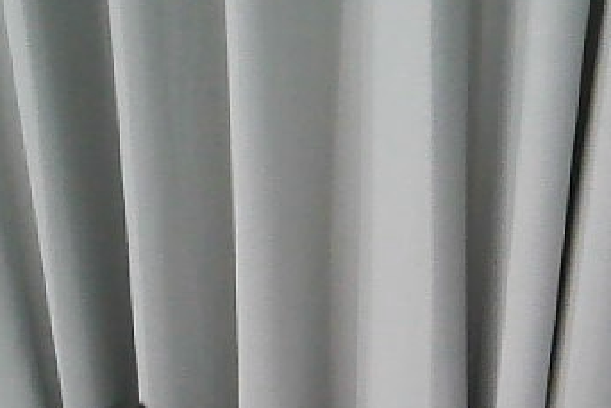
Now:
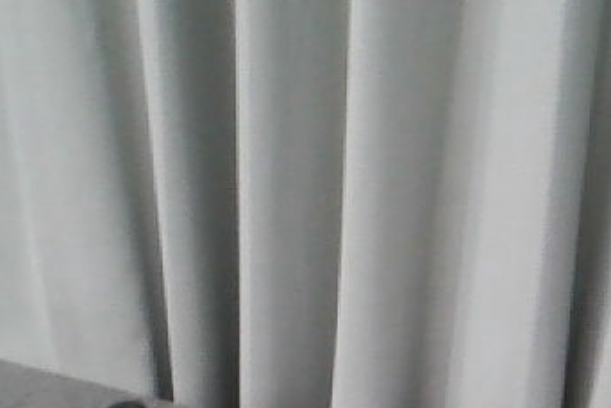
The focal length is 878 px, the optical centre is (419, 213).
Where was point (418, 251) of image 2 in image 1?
[311, 295]
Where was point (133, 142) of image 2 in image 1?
[10, 218]
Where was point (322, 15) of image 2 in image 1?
[193, 73]
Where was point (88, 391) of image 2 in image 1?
out of view
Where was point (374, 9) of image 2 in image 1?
[242, 60]
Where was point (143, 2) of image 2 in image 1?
[11, 74]
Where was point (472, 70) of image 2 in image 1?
[344, 112]
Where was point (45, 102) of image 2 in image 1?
out of view
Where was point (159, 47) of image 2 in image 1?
[30, 117]
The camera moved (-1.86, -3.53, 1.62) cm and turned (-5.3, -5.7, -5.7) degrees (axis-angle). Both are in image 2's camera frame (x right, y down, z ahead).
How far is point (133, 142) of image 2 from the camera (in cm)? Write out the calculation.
Same point in image 1: (10, 218)
Lens distortion: small
Without the rotation = (10, 218) rotated by (5.3, 5.7, 5.7) degrees = (115, 103)
Shift in y = 103 - 142 = -39 px
Pixels from centre = 103 - 213 = -110 px
Depth = (focal length * move down - pixels from centre * move ahead) / shift = (878 * (-3.53) - (-110) * 1.62) / (-39) = (-3099.34 - (-178.2)) / (-39) = -2921.14 / (-39) = 74.9 cm
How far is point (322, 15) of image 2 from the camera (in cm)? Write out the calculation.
Same point in image 1: (193, 73)
Lens distortion: small
Without the rotation = (193, 73) rotated by (5.3, 5.7, 5.7) degrees = (299, -26)
Shift in y = -26 - 15 = -41 px
Pixels from centre = -26 - 213 = -239 px
Depth = (focal length * move down - pixels from centre * move ahead) / shift = (878 * (-3.53) - (-239) * 1.62) / (-41) = (-3099.34 - (-387.18)) / (-41) = -2712.16 / (-41) = 66.2 cm
